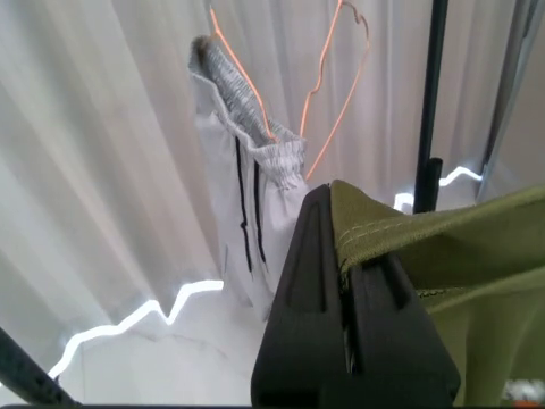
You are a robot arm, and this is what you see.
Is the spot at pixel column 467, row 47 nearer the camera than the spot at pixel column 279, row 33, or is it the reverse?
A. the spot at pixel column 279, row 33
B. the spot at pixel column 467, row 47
A
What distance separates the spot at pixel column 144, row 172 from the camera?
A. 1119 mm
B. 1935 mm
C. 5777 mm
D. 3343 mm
A
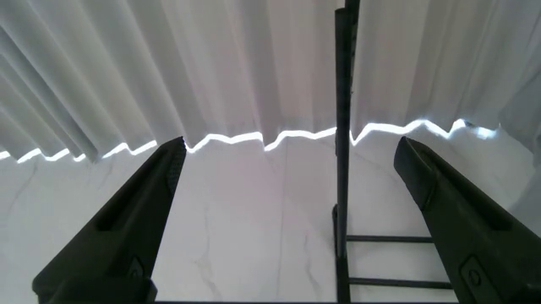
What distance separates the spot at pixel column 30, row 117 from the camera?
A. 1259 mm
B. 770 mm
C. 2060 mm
A
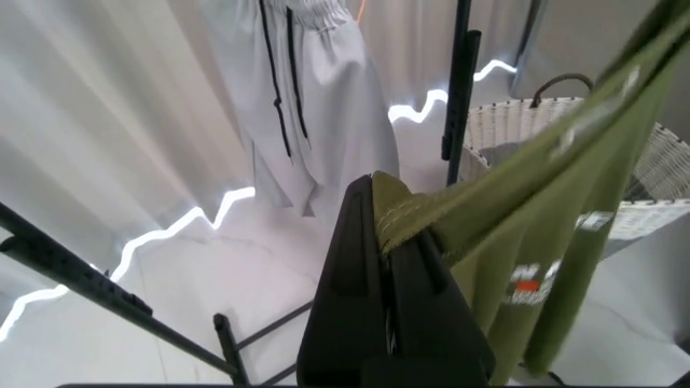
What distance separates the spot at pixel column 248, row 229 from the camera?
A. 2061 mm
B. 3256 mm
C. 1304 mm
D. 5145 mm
C
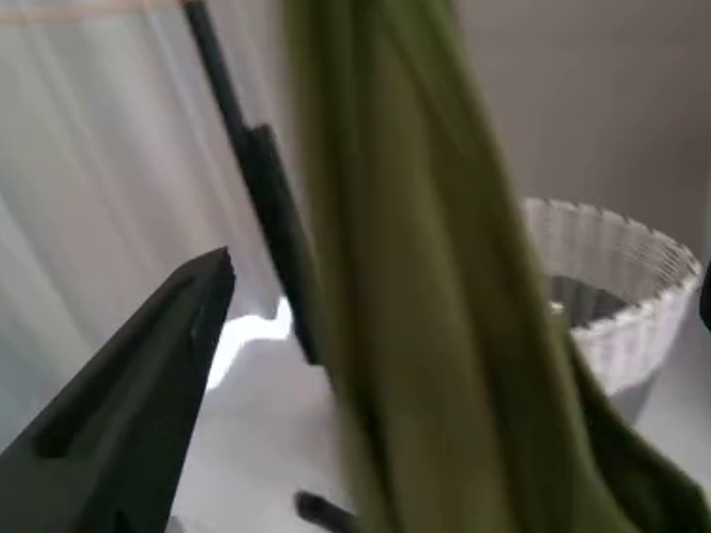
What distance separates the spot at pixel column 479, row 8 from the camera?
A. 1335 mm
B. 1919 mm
A
